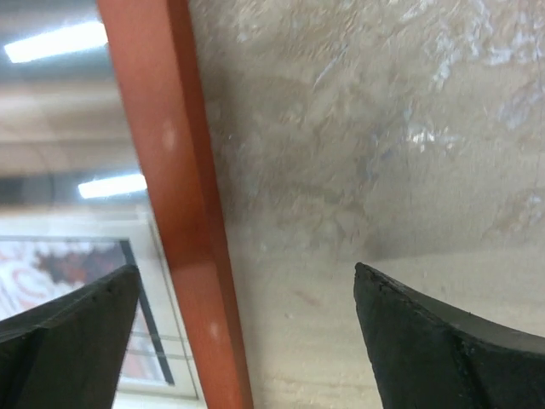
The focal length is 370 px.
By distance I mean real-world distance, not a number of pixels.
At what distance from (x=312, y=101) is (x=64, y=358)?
10.4 centimetres

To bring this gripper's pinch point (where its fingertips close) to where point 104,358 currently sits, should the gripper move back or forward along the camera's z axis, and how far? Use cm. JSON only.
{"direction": "back", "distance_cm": 4.0}

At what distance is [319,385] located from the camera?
0.680 ft

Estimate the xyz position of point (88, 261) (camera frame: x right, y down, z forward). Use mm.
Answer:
(-85, 26, 165)

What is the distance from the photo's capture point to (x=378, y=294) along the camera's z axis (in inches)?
4.76

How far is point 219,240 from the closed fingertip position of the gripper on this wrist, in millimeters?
18

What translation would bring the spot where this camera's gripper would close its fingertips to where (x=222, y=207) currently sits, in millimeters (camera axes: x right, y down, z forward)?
(-10, -27, 3)

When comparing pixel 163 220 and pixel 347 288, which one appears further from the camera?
pixel 347 288

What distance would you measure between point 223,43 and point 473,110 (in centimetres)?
8.4

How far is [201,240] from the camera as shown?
5.74 inches

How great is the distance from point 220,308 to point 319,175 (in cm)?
7.4

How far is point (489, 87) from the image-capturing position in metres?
0.119

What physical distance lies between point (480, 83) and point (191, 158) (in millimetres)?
96

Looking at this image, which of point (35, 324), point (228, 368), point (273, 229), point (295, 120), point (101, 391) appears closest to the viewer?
point (35, 324)

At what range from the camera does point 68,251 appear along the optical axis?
6.41 inches

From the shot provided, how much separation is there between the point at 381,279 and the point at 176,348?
12.1 cm

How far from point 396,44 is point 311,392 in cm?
18.4

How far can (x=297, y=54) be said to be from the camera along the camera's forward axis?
11.8 centimetres

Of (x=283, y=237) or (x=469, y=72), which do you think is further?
(x=283, y=237)

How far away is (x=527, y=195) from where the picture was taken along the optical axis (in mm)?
137

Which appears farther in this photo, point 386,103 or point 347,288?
point 347,288

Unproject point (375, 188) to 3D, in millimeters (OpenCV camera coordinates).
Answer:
(38, -6, 141)

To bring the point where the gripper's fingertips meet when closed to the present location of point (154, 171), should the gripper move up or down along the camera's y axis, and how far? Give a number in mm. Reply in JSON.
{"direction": "up", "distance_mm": 40}

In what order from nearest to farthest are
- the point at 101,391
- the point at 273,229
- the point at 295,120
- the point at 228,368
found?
the point at 101,391
the point at 295,120
the point at 273,229
the point at 228,368

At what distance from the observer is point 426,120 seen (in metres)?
0.126

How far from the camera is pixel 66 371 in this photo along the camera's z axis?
0.085m

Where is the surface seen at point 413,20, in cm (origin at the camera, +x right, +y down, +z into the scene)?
(4.1, -5.4, 11.1)
